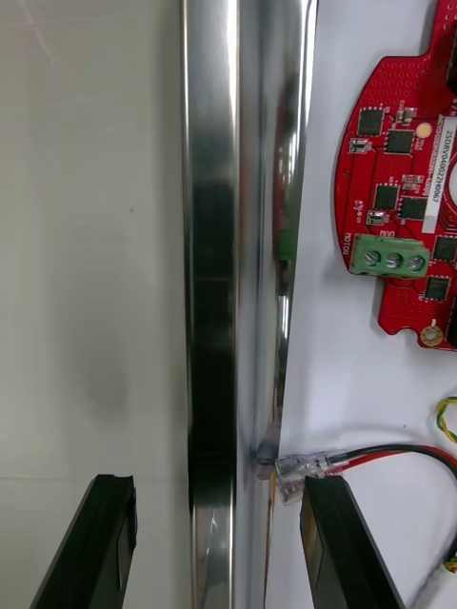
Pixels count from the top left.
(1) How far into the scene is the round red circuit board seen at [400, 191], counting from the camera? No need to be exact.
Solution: approximately 10 cm
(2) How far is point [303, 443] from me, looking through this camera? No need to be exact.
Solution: approximately 12 cm
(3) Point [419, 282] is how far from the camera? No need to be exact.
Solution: approximately 10 cm
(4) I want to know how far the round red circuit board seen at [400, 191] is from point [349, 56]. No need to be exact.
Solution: approximately 4 cm
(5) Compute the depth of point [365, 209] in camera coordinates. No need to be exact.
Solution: approximately 10 cm
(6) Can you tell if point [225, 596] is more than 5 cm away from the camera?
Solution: yep
